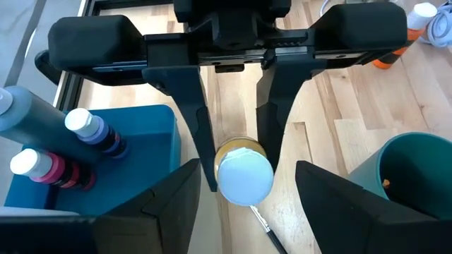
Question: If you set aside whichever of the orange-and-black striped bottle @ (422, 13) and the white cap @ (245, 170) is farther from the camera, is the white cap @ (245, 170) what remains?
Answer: Yes.

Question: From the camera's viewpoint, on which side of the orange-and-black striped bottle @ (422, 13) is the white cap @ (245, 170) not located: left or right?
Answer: Right.

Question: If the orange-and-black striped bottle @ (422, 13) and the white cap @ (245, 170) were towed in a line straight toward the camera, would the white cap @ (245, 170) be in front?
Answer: Yes.

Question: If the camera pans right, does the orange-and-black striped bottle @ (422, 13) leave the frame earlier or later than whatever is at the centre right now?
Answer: Later.

